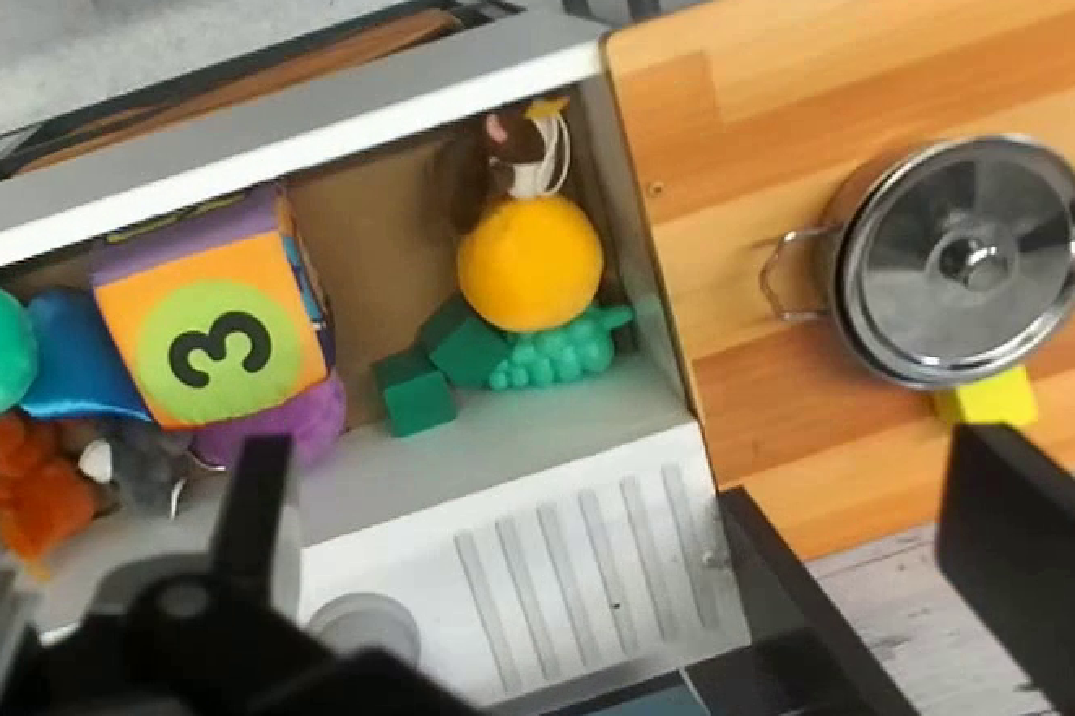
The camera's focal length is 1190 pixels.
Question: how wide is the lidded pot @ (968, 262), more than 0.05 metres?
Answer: yes

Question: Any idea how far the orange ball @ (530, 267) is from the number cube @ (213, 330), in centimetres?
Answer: 13.0 centimetres

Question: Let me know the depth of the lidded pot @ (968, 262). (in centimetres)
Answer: 42.9 centimetres

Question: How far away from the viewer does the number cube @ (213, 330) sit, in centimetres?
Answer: 46.3 centimetres

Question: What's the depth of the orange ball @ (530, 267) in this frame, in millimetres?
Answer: 487 millimetres

